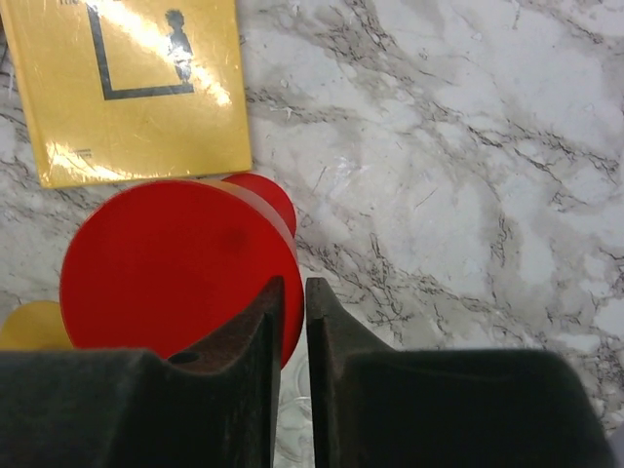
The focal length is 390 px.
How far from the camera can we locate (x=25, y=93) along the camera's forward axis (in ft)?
0.826

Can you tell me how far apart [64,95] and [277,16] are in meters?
0.153

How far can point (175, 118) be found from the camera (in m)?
0.261

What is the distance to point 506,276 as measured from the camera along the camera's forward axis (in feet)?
1.022

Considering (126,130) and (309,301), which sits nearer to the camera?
(309,301)

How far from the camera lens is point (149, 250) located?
0.130 meters

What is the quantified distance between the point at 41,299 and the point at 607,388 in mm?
484

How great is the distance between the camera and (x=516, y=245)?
12.06 inches

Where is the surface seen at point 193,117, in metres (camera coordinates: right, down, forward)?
(-0.082, -0.081, 0.261)

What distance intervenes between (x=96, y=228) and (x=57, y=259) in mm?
207

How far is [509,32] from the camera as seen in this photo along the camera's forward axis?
10.75 inches

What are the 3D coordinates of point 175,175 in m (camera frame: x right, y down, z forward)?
(-0.097, -0.043, 0.270)

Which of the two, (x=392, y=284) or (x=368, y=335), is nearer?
(x=368, y=335)

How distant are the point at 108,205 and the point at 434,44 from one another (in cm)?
24.8

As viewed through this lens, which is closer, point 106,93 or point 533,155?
point 106,93

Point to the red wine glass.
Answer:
[166, 263]

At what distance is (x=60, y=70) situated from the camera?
25.0cm

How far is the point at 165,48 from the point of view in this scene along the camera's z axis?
25.1 centimetres
